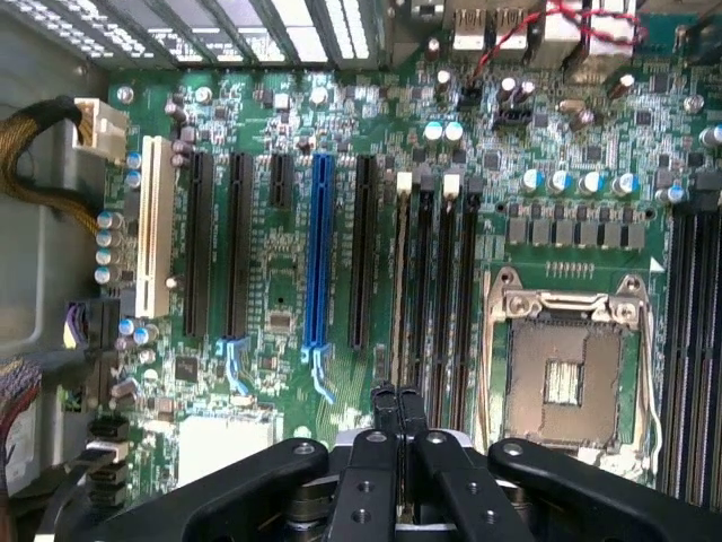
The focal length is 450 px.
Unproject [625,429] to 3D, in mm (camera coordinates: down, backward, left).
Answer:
(70, -201, -121)

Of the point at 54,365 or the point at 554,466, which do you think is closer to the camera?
the point at 554,466

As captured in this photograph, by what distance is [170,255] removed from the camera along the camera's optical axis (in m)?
0.221

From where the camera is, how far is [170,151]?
0.214 m

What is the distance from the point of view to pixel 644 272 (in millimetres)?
200

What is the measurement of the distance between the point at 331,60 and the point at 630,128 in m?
0.140

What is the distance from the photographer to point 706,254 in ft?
0.638

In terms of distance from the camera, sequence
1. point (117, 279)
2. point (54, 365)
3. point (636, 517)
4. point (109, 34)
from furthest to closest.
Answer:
point (117, 279) → point (109, 34) → point (54, 365) → point (636, 517)

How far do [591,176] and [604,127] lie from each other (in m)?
0.027

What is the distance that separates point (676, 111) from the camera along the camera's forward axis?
0.651 feet

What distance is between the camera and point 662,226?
19.9cm

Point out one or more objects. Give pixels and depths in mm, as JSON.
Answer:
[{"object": "empty processor socket", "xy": [566, 378], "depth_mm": 203}, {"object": "ram", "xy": [403, 272], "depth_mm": 209}]

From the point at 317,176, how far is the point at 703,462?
21.6 centimetres

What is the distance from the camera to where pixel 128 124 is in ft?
0.733

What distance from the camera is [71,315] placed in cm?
19.7

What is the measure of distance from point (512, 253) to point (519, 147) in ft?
0.162

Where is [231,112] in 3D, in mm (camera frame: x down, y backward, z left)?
(-81, -219, 64)

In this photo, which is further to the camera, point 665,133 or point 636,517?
point 665,133
